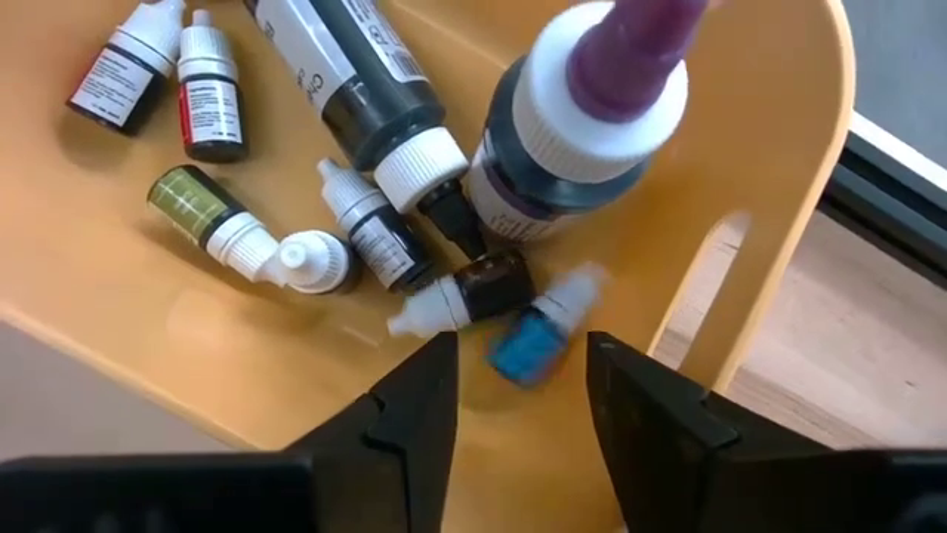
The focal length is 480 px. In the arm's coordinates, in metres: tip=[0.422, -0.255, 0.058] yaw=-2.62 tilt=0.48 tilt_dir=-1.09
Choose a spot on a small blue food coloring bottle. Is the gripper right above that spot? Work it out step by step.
Small blue food coloring bottle: at (533, 339)
Where the gripper would land: (511, 342)
Error right in the picture ≈ 0.007 m
Error up in the picture ≈ 0.000 m
Picture right, in the arm's axes = (cos(yaw), sin(yaw)) = (cos(-2.62), sin(-2.62)) = (-0.867, -0.498)
Picture up, in the arm's axes = (-sin(yaw), cos(yaw)) = (0.498, -0.867)
Move = error right × picture right + error up × picture up = 0.007 × (-0.867, -0.498) + 0.000 × (0.498, -0.867) = (-0.006, -0.003) m
Target = tip + move = (0.422, -0.255) + (-0.006, -0.003) = (0.416, -0.258) m
Distance to move = √((-0.006)² + (-0.003)²) = 0.007 m
Lined up (within 0.02 m)? 0.007 < 0.02, so yes
